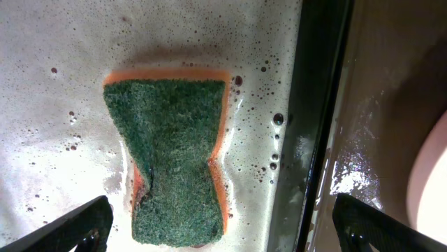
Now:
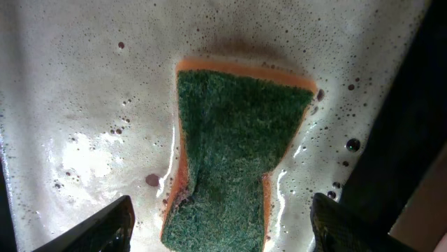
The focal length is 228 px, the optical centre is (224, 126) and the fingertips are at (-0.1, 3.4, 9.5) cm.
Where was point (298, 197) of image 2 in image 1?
[247, 174]
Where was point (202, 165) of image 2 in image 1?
[152, 163]
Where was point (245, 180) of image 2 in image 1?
[186, 168]
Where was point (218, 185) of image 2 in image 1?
[165, 177]
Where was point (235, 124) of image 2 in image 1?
[162, 121]
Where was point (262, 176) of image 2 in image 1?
[207, 161]
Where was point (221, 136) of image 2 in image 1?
[156, 134]
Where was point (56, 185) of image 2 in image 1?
[29, 209]
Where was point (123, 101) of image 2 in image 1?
[70, 120]
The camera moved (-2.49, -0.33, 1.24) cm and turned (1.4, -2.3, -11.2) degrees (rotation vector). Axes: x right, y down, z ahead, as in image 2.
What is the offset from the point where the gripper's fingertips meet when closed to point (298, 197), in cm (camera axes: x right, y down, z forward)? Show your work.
Same point in image 1: (247, 174)
Lens distortion: small
With the camera's turn undone = (247, 174) rotated by (-1.4, 2.3, 11.2) degrees = (246, 185)
Parallax in x = 246 - 298 = -52 px
Pixels from centre = 246 - 224 = 22 px
Depth = (focal length * move right - pixels from centre * move ahead) / parallax = (228 * (-2.49) - 22 * 1.24) / (-52) = (-567.72 - 27.28) / (-52) = -595 / (-52) = 11.4 cm
Right of the camera = (x - centre x) * depth / focal length = (298 - 224) * 11.4 / 228 = 3.7 cm
Down from the camera = (y - centre y) * depth / focal length = (197 - 126) * 11.4 / 228 = 3.5 cm
From the fingertips = (right, down, depth) - fingertips = (3.7, 3.5, 11.4) - (-0.1, 3.4, 9.5) = (3.8, 0.1, 1.9) cm
Would closing now pinch that exact spot? no
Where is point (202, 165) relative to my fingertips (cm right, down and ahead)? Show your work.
Same point in image 1: (152, 163)
Lens distortion: small
With the camera's turn undone = (152, 163) rotated by (-1.4, 2.3, 11.2) degrees = (155, 155)
Parallax in x = 155 - 202 = -47 px
Pixels from centre = 155 - 224 = -69 px
Depth = (focal length * move right - pixels from centre * move ahead) / parallax = (228 * (-2.49) - (-69) * 1.24) / (-47) = (-567.72 - (-85.56)) / (-47) = -482.16 / (-47) = 10.3 cm
Right of the camera = (x - centre x) * depth / focal length = (202 - 224) * 10.3 / 228 = -1.0 cm
Down from the camera = (y - centre y) * depth / focal length = (165 - 126) * 10.3 / 228 = 1.8 cm
From the fingertips = (right, down, depth) - fingertips = (-1.0, 1.8, 10.3) - (-0.1, 3.4, 9.5) = (-0.9, -1.6, 0.8) cm
Would closing now pinch that exact spot? maybe
